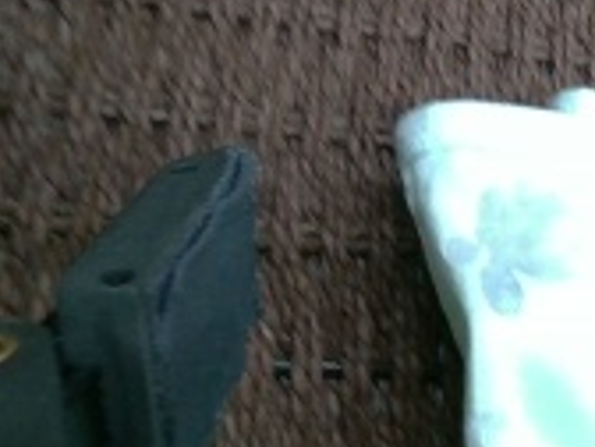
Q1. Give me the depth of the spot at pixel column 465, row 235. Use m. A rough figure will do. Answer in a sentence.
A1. The spot at pixel column 465, row 235 has a depth from the camera of 0.14 metres.

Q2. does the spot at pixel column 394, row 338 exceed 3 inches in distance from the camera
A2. Yep.

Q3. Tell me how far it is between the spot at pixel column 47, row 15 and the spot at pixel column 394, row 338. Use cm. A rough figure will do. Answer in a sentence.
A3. Going straight from the spot at pixel column 47, row 15 to the spot at pixel column 394, row 338 covers 10 centimetres.

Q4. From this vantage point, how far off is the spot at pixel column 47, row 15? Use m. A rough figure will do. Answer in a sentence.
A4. The camera is separated from the spot at pixel column 47, row 15 by 0.18 metres.

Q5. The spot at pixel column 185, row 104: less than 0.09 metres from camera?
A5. Nope.

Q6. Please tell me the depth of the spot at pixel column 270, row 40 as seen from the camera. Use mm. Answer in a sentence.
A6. The camera sees the spot at pixel column 270, row 40 at a depth of 181 millimetres.

